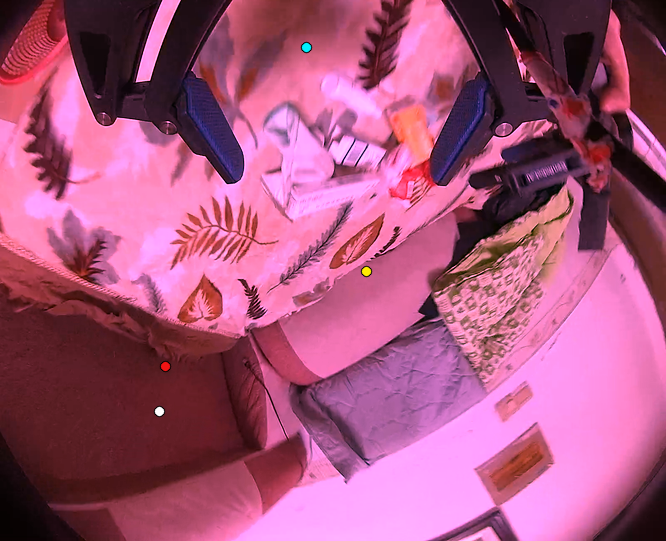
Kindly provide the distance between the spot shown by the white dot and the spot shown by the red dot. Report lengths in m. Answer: about 0.12 m
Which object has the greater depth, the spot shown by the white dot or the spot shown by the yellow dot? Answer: the spot shown by the yellow dot
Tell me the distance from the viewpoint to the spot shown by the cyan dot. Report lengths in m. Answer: about 0.19 m
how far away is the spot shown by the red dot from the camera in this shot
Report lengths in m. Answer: about 0.46 m
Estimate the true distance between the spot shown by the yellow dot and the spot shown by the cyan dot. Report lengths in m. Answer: about 0.59 m
